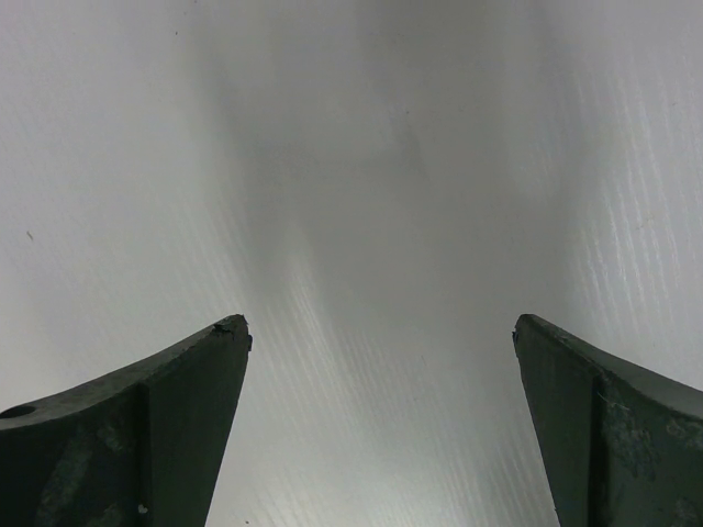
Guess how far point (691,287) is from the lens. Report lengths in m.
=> roughly 0.177 metres
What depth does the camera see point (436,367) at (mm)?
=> roughly 207 millimetres
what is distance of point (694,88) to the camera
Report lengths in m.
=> roughly 0.157 metres
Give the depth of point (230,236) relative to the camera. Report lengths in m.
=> roughly 0.205 metres
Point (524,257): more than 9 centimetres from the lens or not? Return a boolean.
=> true
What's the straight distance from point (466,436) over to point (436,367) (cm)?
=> roughly 3.9 centimetres
